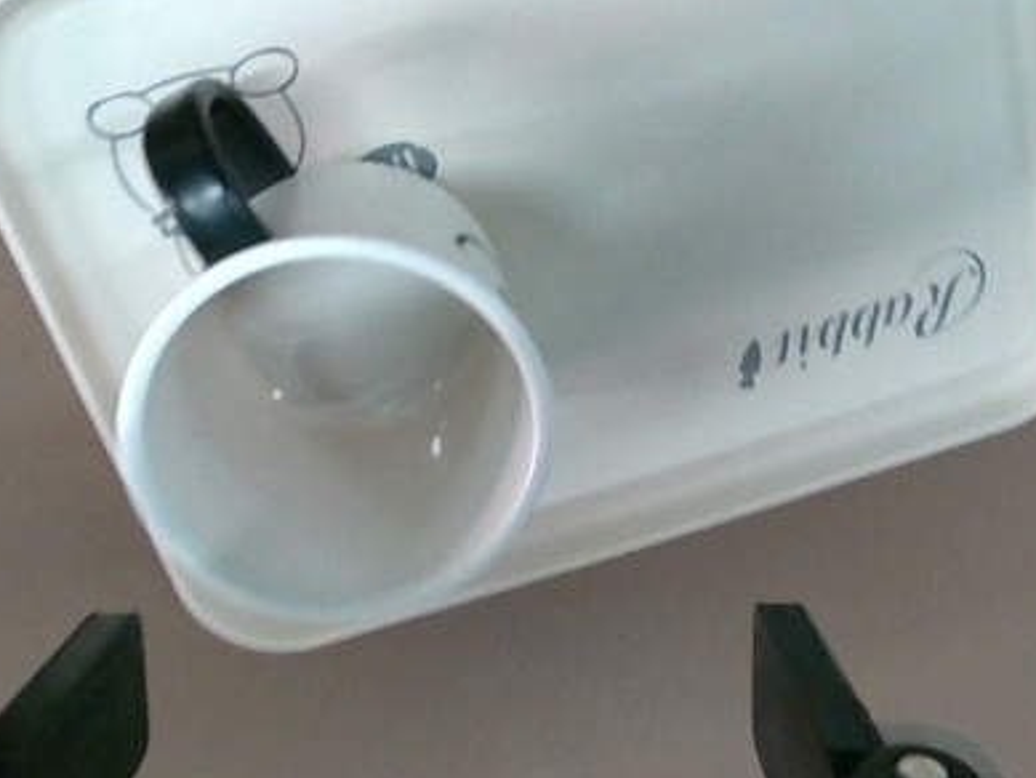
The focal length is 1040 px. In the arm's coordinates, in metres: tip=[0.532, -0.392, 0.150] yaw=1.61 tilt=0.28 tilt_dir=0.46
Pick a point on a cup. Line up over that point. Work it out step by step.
Cup: pixel (336, 414)
Going straight down, the gripper lands at: (423, 284)
Offset right in the picture ≈ -0.029 m
Offset up in the picture ≈ -0.041 m
Picture right, in the arm's axes = (cos(yaw), sin(yaw)) = (cos(1.61), sin(1.61)) = (-0.039, 0.999)
Picture up, in the arm's axes = (-sin(yaw), cos(yaw)) = (-0.999, -0.039)
Move = offset right · picture right + offset up · picture up = -0.029 · (-0.039, 0.999) + (-0.041) · (-0.999, -0.039) = (0.042, -0.027) m
Target = tip + move = (0.532, -0.392) + (0.042, -0.027) = (0.574, -0.419) m
Distance to move = √(0.042² + (-0.027)²) = 0.050 m
Lined up already (within 0.02 m)? 0.050 ≥ 0.02, so no
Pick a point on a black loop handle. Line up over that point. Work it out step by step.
Black loop handle: pixel (211, 155)
Going straight down, the gripper lands at: (423, 284)
Offset right in the picture ≈ -0.045 m
Offset up in the picture ≈ 0.058 m
Picture right, in the arm's axes = (cos(yaw), sin(yaw)) = (cos(1.61), sin(1.61)) = (-0.039, 0.999)
Picture up, in the arm's axes = (-sin(yaw), cos(yaw)) = (-0.999, -0.039)
Move = offset right · picture right + offset up · picture up = -0.045 · (-0.039, 0.999) + 0.058 · (-0.999, -0.039) = (-0.056, -0.047) m
Target = tip + move = (0.532, -0.392) + (-0.056, -0.047) = (0.476, -0.439) m
Distance to move = √((-0.056)² + (-0.047)²) = 0.073 m
Lined up already (within 0.02 m)? 0.073 ≥ 0.02, so no
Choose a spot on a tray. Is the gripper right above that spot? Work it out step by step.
Tray: pixel (720, 35)
Going straight down, the gripper lands at: (423, 284)
Offset right in the picture ≈ 0.089 m
Offset up in the picture ≈ 0.068 m
Picture right, in the arm's axes = (cos(yaw), sin(yaw)) = (cos(1.61), sin(1.61)) = (-0.039, 0.999)
Picture up, in the arm's axes = (-sin(yaw), cos(yaw)) = (-0.999, -0.039)
Move = offset right · picture right + offset up · picture up = 0.089 · (-0.039, 0.999) + 0.068 · (-0.999, -0.039) = (-0.071, 0.086) m
Target = tip + move = (0.532, -0.392) + (-0.071, 0.086) = (0.461, -0.306) m
Distance to move = √((-0.071)² + 0.086²) = 0.112 m
Lined up (within 0.02 m)? 0.112 ≥ 0.02, so no
